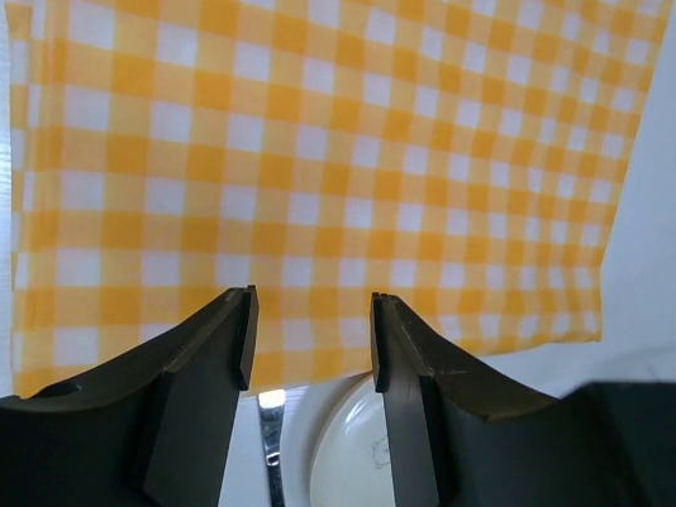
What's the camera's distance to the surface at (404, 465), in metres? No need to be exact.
Roughly 0.10 metres.

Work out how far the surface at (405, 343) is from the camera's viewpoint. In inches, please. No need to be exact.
Roughly 4 inches.

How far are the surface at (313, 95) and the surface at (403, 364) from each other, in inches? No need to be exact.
Roughly 12 inches.

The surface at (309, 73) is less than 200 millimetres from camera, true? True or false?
False.

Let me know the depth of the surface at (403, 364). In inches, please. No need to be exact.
Roughly 4 inches.

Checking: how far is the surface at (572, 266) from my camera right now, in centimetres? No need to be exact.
Roughly 56 centimetres.

